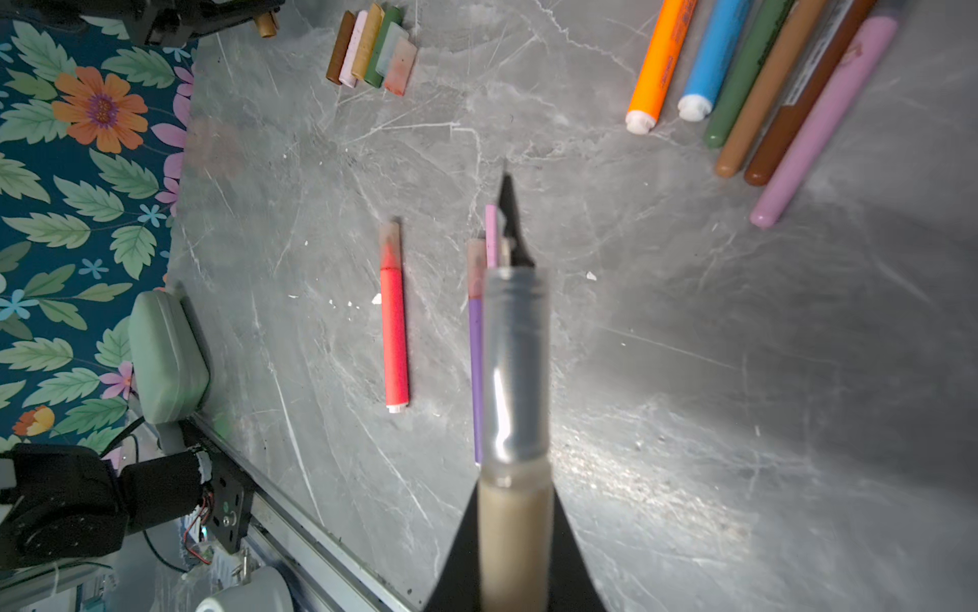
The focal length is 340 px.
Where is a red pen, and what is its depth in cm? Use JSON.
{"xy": [392, 285], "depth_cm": 25.7}
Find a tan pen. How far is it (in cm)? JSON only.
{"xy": [786, 58], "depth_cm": 14.6}
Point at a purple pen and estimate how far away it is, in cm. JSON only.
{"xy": [477, 245], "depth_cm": 21.9}
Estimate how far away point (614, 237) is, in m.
0.188
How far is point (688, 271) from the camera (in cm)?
16.9
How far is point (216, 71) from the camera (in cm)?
47.4
